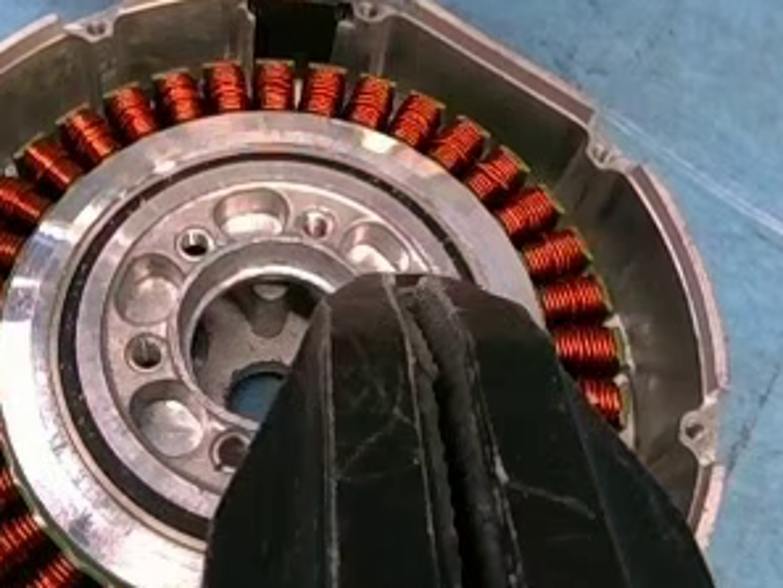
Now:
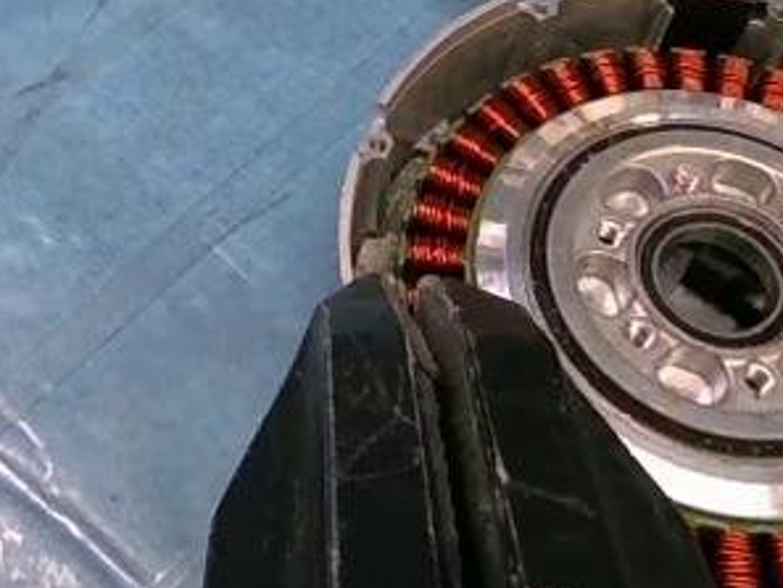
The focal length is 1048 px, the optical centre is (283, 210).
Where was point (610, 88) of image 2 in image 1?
[180, 114]
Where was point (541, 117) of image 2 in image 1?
[98, 156]
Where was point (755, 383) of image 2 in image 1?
hidden
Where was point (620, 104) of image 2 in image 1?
[187, 133]
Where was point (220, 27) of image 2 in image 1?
out of view
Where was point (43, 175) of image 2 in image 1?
out of view
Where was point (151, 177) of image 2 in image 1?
out of view
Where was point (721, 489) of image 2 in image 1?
out of view
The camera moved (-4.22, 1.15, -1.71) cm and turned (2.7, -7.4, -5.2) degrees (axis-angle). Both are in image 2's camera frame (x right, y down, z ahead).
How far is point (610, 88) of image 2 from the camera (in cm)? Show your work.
Match in image 1: (180, 114)
Lens distortion: small
Corrected for the turn = (180, 114) rotated by (-2.7, 7.4, 5.2) degrees = (322, 161)
Disparity in x = 322 - 610 = -288 px
Pixels from centre = 322 - 283 = 39 px
Depth = (focal length * move right - pixels from centre * move ahead) / disparity = (1048 * (-4.22) - 39 * (-1.71)) / (-288) = (-4422.56 - (-66.69)) / (-288) = -4355.87 / (-288) = 15.1 cm
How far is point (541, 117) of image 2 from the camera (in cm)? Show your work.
Match in image 1: (98, 156)
Lens distortion: small
Corrected for the turn = (98, 156) rotated by (-2.7, 7.4, 5.2) degrees = (239, 196)
Disparity in x = 239 - 541 = -302 px
Pixels from centre = 239 - 283 = -44 px
Depth = (focal length * move right - pixels from centre * move ahead) / disparity = (1048 * (-4.22) - (-44) * (-1.71)) / (-302) = (-4422.56 - 75.24) / (-302) = -4497.8 / (-302) = 14.9 cm
